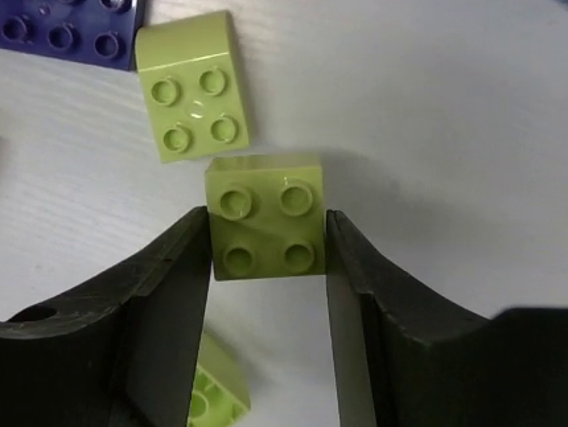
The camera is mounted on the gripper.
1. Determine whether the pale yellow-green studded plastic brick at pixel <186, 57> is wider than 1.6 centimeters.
yes
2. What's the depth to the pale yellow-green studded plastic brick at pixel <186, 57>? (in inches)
6.6 inches
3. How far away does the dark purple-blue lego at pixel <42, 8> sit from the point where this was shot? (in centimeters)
17.6 centimeters
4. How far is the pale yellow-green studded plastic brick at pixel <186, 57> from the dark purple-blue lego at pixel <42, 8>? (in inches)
2.2 inches
